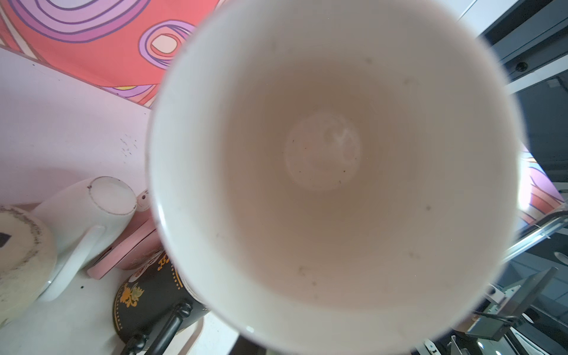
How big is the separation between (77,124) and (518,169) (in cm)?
56.4

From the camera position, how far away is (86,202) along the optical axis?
20.6 cm

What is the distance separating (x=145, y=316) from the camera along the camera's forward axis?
0.801 ft

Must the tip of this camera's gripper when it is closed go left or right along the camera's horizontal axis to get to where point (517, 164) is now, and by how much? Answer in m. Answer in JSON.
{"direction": "right", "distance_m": 0.067}

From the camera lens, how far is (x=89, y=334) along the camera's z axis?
0.227 meters

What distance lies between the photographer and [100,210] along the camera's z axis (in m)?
0.211

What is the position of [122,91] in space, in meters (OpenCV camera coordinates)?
(-0.465, -0.219, 0.563)

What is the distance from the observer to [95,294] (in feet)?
0.824

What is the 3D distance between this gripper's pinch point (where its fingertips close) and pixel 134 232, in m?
0.253

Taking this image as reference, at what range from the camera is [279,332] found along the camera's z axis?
6.0 cm

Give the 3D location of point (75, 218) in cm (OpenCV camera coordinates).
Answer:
(-21.6, 4.3, 20.4)

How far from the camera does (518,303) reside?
1.798 ft

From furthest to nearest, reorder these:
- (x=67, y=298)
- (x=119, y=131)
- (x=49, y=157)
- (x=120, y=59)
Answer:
(x=120, y=59) > (x=119, y=131) > (x=49, y=157) > (x=67, y=298)

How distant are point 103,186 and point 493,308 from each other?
1.006m

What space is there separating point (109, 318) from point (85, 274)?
6.1cm

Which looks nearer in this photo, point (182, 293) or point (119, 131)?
point (182, 293)

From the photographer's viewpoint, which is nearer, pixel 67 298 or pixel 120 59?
pixel 67 298

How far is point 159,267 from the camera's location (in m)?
0.253

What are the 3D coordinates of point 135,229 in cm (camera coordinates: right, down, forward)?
(-19.8, 6.8, 26.2)

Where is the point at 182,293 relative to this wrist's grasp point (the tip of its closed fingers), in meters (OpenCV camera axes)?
(-0.122, 0.082, 0.141)

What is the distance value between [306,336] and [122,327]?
12.25 inches

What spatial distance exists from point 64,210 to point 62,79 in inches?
14.68

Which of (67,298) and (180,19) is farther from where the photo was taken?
(180,19)

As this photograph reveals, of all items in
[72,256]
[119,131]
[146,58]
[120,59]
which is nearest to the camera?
[72,256]

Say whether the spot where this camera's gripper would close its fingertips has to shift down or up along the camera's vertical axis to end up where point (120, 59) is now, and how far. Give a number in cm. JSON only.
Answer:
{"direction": "up", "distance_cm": 32.1}

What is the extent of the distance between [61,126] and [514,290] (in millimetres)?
1163

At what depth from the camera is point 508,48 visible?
1.926 metres
